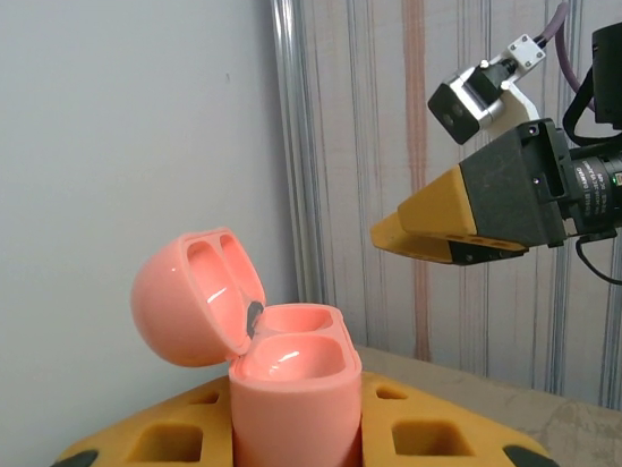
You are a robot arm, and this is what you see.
Please report the distance between the lens and the open pink case at (295, 413). Reply in plain English.
Roughly 61 mm from the viewpoint.

Is the distance from the camera to the lid at (189, 298) greater than the distance to the spot at pixel (111, 161)?
Nope.

How far into the scene is the spot at pixel (526, 154), counting from the camera? Reply in plain English.
It's 226 mm away.

